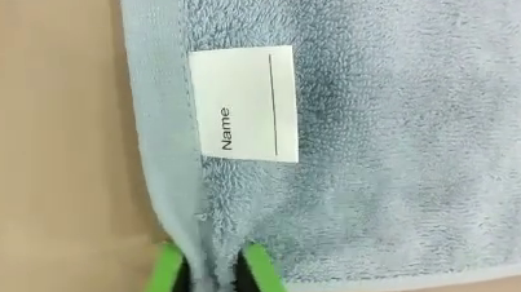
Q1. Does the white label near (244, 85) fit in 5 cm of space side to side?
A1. Yes.

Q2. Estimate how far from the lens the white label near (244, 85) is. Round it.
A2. ~14 cm.

